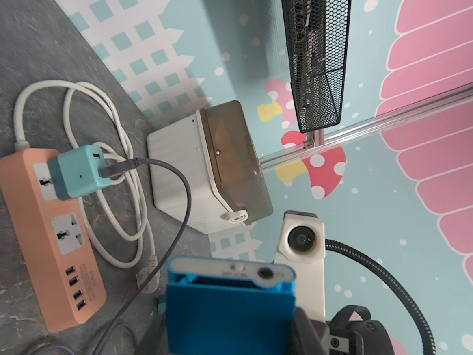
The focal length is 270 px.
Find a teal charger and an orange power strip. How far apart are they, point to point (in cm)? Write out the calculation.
Teal charger: at (75, 167), depth ≈ 25.7 cm
Orange power strip: at (48, 223), depth ≈ 24.3 cm
Difference in the image plane ≈ 5.0 cm
Depth difference = 25.7 - 24.3 = 1.4 cm
Total distance = √(difference in the image plane² + depth difference²) = √(5.0² + 1.4²) = 5.2 cm
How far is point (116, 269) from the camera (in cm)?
36.4
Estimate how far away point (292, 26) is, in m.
0.397
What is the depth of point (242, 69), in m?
0.647
